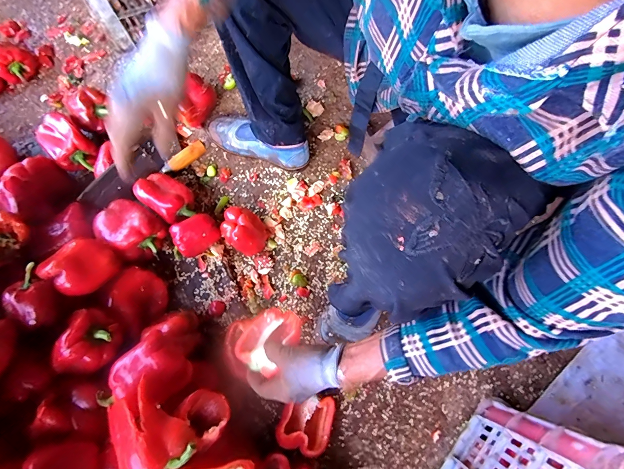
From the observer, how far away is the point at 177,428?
1.390 feet

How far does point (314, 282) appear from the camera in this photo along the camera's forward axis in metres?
0.664

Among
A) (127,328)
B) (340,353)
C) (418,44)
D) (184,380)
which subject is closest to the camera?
(418,44)

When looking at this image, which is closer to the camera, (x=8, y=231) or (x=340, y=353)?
(x=340, y=353)

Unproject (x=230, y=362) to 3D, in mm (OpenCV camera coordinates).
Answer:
(-142, 220, 571)

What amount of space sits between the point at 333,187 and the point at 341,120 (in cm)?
16.6

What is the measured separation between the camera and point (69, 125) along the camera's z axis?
24.61 inches

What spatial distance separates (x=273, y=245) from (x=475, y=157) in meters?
0.498

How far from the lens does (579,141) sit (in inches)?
7.74

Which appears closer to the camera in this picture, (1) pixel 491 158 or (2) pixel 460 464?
(1) pixel 491 158

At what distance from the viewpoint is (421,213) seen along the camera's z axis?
199 millimetres

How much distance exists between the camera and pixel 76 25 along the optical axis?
813 millimetres

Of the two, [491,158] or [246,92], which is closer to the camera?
[491,158]

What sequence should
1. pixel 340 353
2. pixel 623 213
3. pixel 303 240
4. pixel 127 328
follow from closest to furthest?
pixel 623 213 < pixel 340 353 < pixel 127 328 < pixel 303 240

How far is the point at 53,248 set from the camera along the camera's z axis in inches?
22.95

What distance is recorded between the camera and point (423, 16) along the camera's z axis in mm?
232

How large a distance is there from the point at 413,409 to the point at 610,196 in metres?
0.524

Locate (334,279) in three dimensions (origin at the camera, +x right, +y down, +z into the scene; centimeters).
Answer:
(4.4, 8.8, 66.8)

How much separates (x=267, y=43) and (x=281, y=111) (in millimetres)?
112

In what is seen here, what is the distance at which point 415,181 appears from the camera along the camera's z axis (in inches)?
7.92

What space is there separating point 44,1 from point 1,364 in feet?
3.098

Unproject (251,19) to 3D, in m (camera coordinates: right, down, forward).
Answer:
(-0.093, -0.331, 0.493)

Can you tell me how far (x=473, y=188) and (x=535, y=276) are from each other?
0.133 meters
